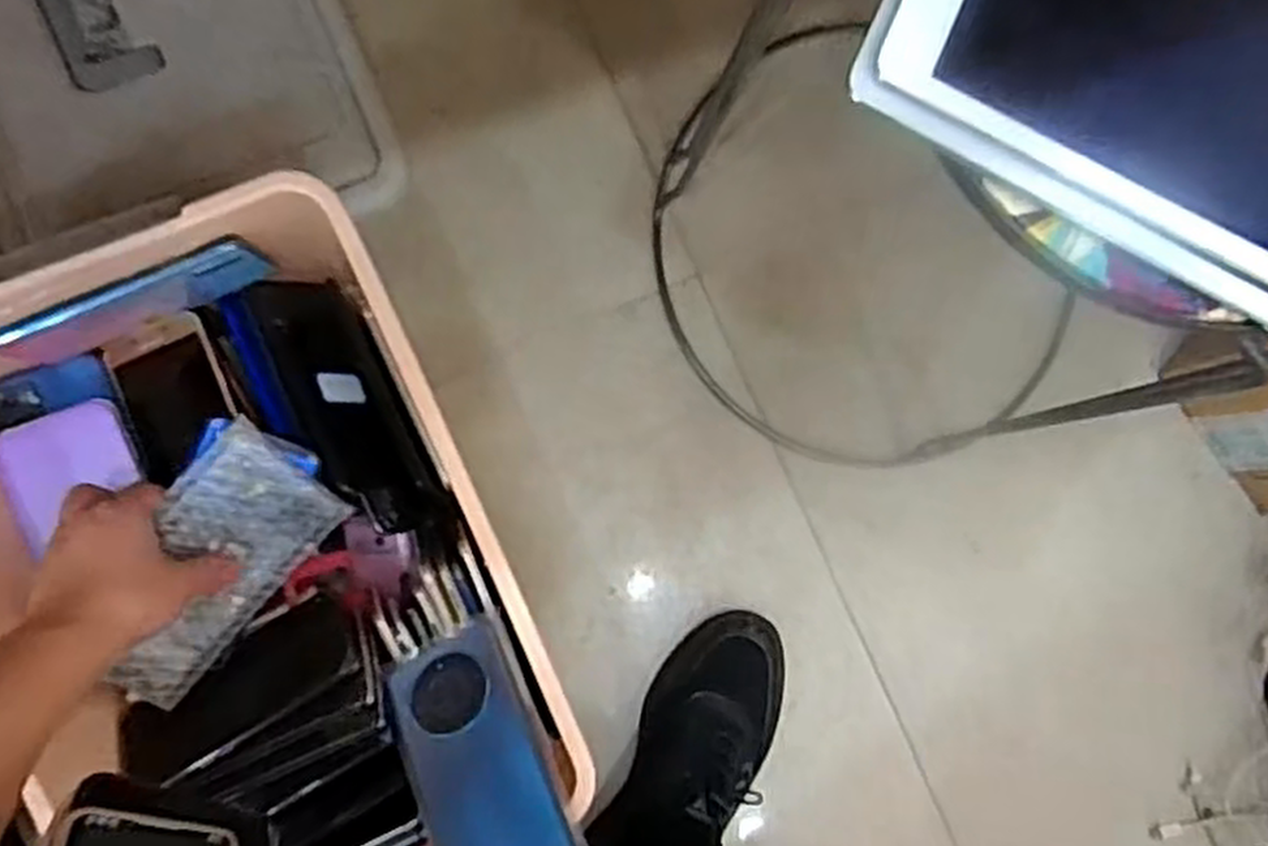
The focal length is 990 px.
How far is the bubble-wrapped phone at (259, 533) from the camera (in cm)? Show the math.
Opposite edges: (314, 458), (112, 680)
Real size across the line of sight ≈ 18.1 cm
Apparent size = √((314 - 112)² + (680 - 458)²) = 300 px
Depth = focal length × real size / apparent size = 990 × 18.1 / 300 = 59.7 cm
